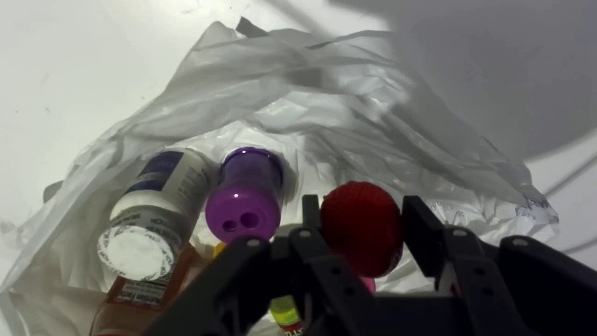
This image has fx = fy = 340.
Along the camera's viewing axis, the red ball @ (x=359, y=228) is 6.2 inches out.
As for the white bottle @ (x=156, y=206) and point (x=547, y=250), the farther away is the white bottle @ (x=156, y=206).
The real-world distance between point (x=354, y=33) and the white bottle @ (x=156, y=206) is approximately 6.0 inches.
The scene depth at point (x=354, y=33) is 8.1 inches.
In this photo, of point (x=52, y=66) and point (x=454, y=284), the one closer to the camera is point (x=454, y=284).
The z-distance from the camera to point (x=40, y=150) is 9.8 inches.
A straight line from the red ball @ (x=359, y=228) to point (x=454, y=284) would be 2.5 inches long.
